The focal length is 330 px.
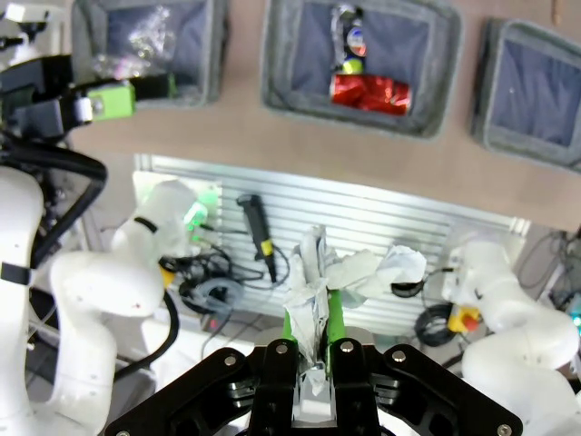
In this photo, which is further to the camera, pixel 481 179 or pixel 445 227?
pixel 445 227

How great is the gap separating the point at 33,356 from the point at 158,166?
206.6cm

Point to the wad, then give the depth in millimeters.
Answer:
[317, 277], 143 millimeters

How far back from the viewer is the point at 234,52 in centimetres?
51.5

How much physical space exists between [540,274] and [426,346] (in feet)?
4.00

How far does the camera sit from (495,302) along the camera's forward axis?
0.59 meters

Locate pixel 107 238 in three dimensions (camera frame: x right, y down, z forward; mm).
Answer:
(-1180, 82, 1959)

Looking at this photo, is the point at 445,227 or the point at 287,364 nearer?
the point at 287,364

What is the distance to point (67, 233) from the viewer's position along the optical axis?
1.95m

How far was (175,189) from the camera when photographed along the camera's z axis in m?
0.80

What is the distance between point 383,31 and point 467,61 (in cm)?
15.3

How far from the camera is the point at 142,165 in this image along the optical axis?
0.82m

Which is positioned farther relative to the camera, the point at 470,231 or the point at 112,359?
the point at 470,231

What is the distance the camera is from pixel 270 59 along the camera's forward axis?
472mm

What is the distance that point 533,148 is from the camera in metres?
0.49

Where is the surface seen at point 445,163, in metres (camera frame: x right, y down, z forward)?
(0.284, -0.114, 0.554)

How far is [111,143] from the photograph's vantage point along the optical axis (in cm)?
63.7

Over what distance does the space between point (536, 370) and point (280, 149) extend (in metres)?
0.59
